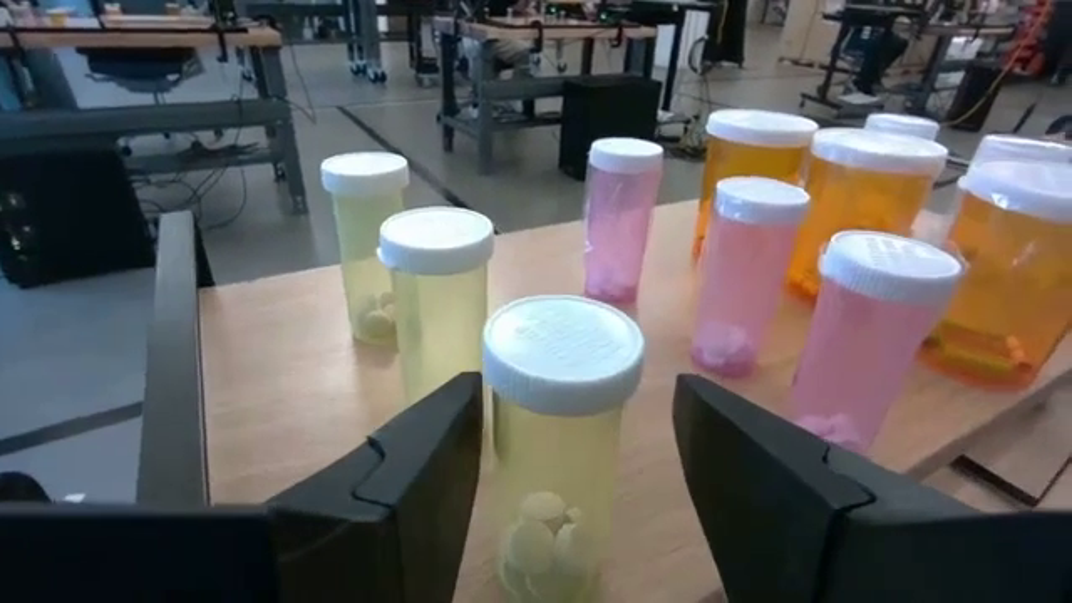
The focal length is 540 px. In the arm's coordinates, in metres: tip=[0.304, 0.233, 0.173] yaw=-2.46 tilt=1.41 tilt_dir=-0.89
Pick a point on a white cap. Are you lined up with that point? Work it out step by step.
White cap: at (572, 386)
Where the gripper would land if lowered straight down: (589, 400)
Gap right in the picture ≈ -0.005 m
Gap up in the picture ≈ -0.013 m (measured parallel to the ground, though from here the point appears above the landing spot)
Picture right, in the arm's axes = (cos(yaw), sin(yaw)) = (cos(-2.46), sin(-2.46)) = (-0.777, -0.630)
Picture up, in the arm's axes = (-sin(yaw), cos(yaw)) = (0.630, -0.777)
Move = gap right * picture right + gap up * picture up = -0.005 * (-0.777, -0.630) + (-0.013) * (0.630, -0.777) = (-0.004, 0.013) m
Goal = tip + move = (0.304, 0.233) + (-0.004, 0.013) = (0.300, 0.246) m
Distance to move = sqrt((-0.004)^2 + 0.013^2) = 0.014 m
Lined up (within 0.02 m)? 0.014 < 0.02, so yes
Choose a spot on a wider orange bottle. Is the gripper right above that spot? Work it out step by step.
Wider orange bottle: at (1002, 327)
Where the gripper would land if lowered straight down: (589, 400)
Gap right in the picture ≈ 0.143 m
Gap up in the picture ≈ 0.065 m
Picture right, in the arm's axes = (cos(yaw), sin(yaw)) = (cos(-2.46), sin(-2.46)) = (-0.777, -0.630)
Picture up, in the arm's axes = (-sin(yaw), cos(yaw)) = (0.630, -0.777)
Move = gap right * picture right + gap up * picture up = 0.143 * (-0.777, -0.630) + 0.065 * (0.630, -0.777) = (-0.070, -0.141) m
Goal = tip + move = (0.304, 0.233) + (-0.070, -0.141) = (0.234, 0.092) m
Distance to move = sqrt((-0.070)^2 + (-0.141)^2) = 0.157 m
Lined up (within 0.02 m)? 0.157 >= 0.02, so no
